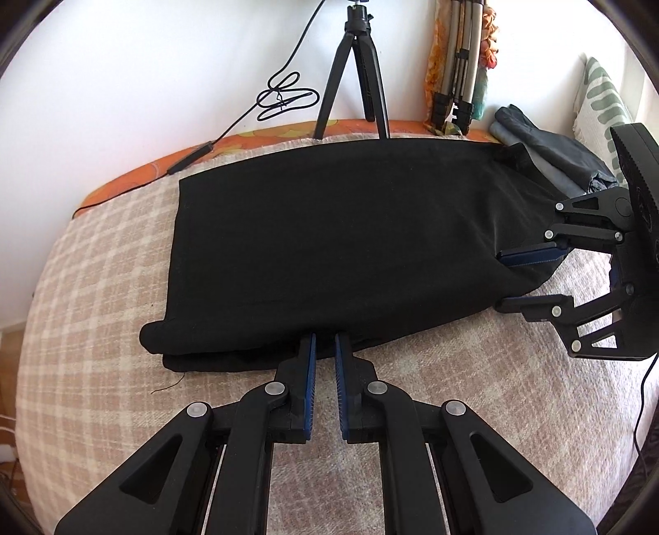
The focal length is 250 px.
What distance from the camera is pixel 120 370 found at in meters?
0.123

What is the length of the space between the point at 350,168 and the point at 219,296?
0.563 feet

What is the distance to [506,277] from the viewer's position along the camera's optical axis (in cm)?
14.8

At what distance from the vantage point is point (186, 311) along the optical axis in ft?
0.473

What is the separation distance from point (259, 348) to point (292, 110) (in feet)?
1.191

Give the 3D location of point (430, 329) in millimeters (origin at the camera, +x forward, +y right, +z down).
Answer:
(146, 66, 35)

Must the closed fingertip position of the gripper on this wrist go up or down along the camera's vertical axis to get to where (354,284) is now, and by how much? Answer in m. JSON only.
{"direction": "up", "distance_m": 0.027}

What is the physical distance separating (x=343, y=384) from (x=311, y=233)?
0.121 metres

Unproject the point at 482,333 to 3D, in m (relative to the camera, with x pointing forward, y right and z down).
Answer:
(0.142, 0.105, 0.041)

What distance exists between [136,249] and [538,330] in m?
0.353

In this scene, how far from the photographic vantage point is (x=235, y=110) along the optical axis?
310mm

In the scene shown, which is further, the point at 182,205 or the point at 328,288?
the point at 182,205

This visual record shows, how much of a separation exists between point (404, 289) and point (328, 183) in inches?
5.01

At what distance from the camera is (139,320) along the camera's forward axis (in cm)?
14.7

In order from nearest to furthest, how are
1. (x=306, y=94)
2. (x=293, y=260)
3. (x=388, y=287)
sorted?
(x=388, y=287), (x=293, y=260), (x=306, y=94)

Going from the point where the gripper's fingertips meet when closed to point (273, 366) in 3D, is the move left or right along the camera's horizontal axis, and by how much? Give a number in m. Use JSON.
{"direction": "left", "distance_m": 0.028}

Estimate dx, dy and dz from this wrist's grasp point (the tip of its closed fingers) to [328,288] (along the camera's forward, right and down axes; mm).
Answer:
(22, 2, -25)

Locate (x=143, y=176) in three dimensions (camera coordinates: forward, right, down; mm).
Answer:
(294, -279, -148)

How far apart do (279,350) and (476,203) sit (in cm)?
22.1

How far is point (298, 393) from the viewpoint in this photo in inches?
3.09

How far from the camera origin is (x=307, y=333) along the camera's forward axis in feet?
0.397

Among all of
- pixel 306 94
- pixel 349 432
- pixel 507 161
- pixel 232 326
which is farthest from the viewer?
pixel 507 161

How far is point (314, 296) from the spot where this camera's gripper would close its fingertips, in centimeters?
2.8

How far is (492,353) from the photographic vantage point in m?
0.134

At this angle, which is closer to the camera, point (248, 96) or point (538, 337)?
point (538, 337)

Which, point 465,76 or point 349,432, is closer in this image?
point 349,432

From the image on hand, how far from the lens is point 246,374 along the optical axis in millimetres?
129
